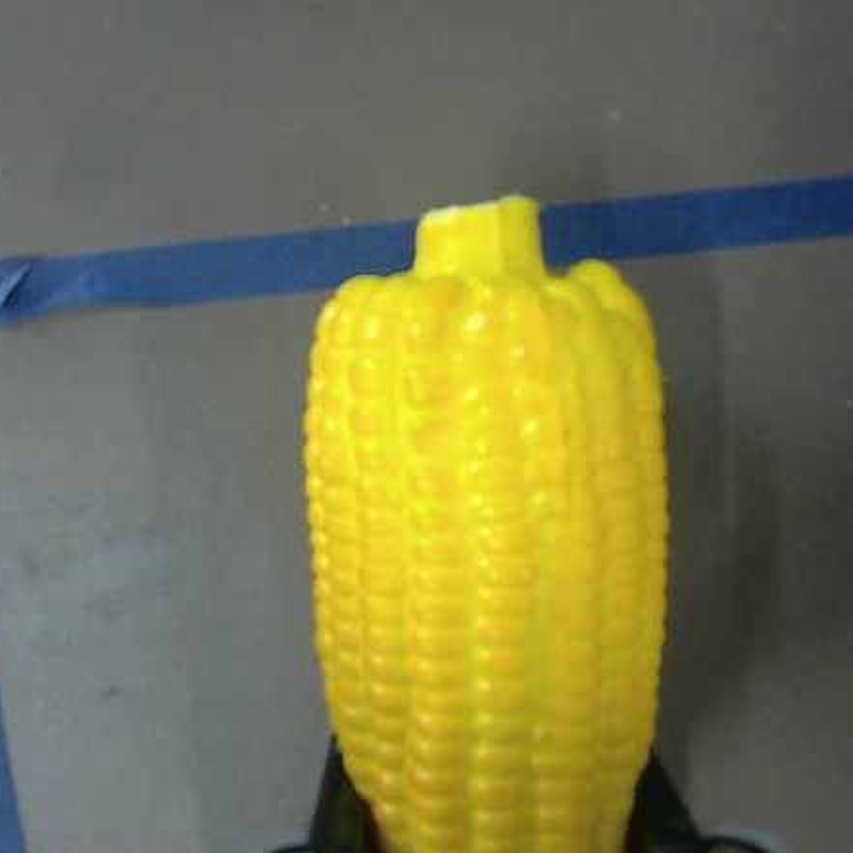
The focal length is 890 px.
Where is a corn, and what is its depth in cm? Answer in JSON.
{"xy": [487, 510], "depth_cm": 11.2}
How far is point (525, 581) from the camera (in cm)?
11.3
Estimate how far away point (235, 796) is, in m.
0.166
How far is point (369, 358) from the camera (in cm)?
11.6
